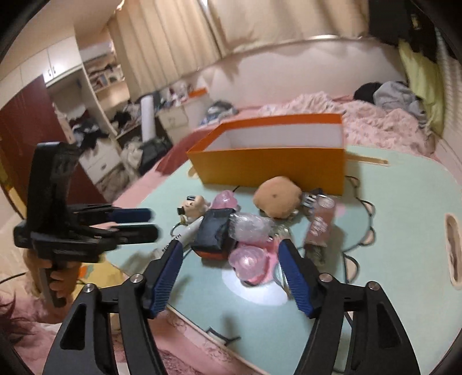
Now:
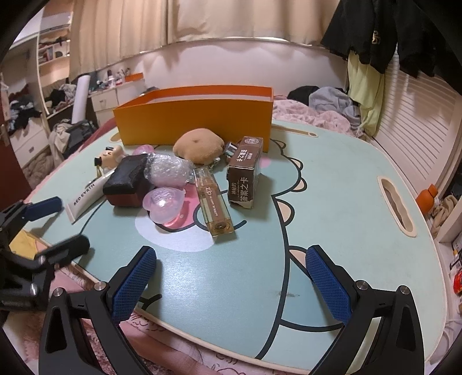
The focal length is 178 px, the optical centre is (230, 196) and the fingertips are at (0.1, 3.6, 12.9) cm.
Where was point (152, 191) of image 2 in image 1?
[236, 249]
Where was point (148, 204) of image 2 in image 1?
[234, 262]
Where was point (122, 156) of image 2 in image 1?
[204, 206]
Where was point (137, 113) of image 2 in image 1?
[214, 158]
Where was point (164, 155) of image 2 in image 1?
[246, 215]
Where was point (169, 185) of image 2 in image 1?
[252, 244]
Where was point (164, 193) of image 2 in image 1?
[248, 255]
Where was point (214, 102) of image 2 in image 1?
[287, 150]
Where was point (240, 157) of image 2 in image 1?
[316, 229]
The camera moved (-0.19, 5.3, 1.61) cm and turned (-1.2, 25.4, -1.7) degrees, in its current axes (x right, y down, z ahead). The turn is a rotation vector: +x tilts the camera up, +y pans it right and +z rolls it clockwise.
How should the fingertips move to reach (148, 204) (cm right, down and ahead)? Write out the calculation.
Same point in image 1: (234, 262)
Lens distortion: small
Without the rotation = (234, 262) rotated by (1.2, -25.4, 1.7) degrees = (148, 263)
Parallax in y = 263 − 204 = 59 px
Pixels from centre = 263 − 196 = 67 px
Depth = (focal length × move down − pixels from centre × move ahead) / parallax = (178 × 5.3 − 67 × 1.61) / 59 = (943.4 − 107.87) / 59 = 835.53 / 59 = 14.2 cm
Right of the camera ≈ -7.1 cm
Down from the camera ≈ 0.8 cm
Offset = (right, down, depth) − fingertips = (-7.1, 0.8, 14.2) − (0.1, 3.6, 12.9) = (-7.2, -2.8, 1.3) cm
Would closing now pinch that exact spot? no
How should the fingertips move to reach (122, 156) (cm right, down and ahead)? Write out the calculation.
Same point in image 1: (204, 206)
Lens distortion: too large to triangulate
Depth by eye ≈ 17.6 cm
Right of the camera ≈ -12.7 cm
Down from the camera ≈ -4.7 cm
Offset = (right, down, depth) − fingertips = (-12.7, -4.7, 17.6) − (0.1, 3.6, 12.9) = (-12.8, -8.3, 4.7) cm
Would closing now pinch that exact spot? no
